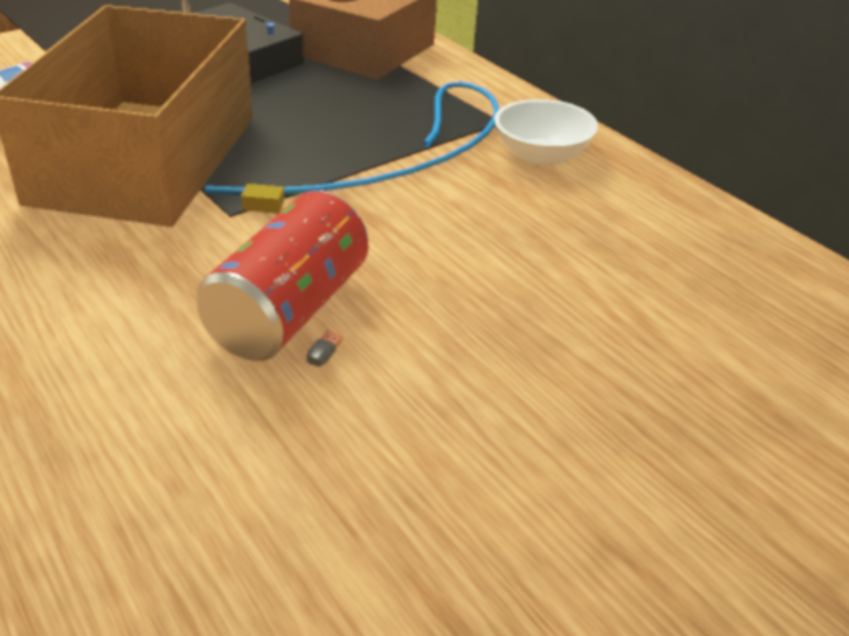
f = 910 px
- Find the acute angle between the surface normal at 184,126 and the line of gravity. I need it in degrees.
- About 90 degrees
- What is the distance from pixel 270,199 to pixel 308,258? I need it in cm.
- About 15 centimetres
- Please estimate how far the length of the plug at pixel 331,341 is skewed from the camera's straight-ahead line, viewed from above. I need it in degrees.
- About 20 degrees
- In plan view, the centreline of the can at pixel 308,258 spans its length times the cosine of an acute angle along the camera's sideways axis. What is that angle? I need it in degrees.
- About 65 degrees
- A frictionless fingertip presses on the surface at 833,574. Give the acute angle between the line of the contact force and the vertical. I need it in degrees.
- About 0 degrees
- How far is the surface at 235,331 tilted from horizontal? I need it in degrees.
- About 90 degrees
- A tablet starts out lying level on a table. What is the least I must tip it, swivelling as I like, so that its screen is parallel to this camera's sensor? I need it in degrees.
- About 52 degrees
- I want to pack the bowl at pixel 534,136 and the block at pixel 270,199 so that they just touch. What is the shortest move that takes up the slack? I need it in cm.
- About 20 centimetres
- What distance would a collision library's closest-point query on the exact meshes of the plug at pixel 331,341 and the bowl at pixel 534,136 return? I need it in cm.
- About 27 centimetres
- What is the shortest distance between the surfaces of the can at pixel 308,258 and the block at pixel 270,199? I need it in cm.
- About 6 centimetres
